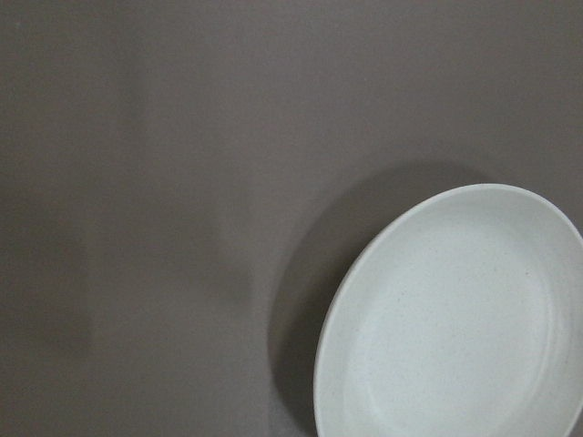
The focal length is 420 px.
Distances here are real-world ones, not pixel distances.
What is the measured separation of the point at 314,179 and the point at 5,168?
5.26 inches

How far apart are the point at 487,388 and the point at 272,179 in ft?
0.634

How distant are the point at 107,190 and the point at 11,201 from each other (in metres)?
0.036

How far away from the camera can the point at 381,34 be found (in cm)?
21.8

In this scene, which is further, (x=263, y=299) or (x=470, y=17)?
(x=470, y=17)

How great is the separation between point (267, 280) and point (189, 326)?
1.67 inches

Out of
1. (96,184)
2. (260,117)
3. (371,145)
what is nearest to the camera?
(96,184)

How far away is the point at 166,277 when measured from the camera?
194mm

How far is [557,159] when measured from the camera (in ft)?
0.895

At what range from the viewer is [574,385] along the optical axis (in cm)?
27.2

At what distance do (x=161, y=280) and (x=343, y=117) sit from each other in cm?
12.0

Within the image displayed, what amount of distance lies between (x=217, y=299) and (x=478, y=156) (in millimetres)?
171

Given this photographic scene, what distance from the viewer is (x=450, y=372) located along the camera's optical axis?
0.255 meters

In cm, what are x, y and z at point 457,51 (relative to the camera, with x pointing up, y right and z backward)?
(9.5, 9.2, -23.6)

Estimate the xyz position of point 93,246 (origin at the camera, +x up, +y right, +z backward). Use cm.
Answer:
(-1.1, -8.5, -18.2)

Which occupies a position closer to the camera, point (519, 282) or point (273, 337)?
point (273, 337)

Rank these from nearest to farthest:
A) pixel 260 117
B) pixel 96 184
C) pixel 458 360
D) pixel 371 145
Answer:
pixel 96 184
pixel 260 117
pixel 371 145
pixel 458 360

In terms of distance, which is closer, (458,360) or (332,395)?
(332,395)

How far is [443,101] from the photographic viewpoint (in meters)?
0.236

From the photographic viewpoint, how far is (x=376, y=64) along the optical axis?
21.9 cm

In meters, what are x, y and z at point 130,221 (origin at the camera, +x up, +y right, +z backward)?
(0.000, -0.071, -0.186)

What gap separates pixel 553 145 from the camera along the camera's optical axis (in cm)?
27.0

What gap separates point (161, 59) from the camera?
18.4 centimetres
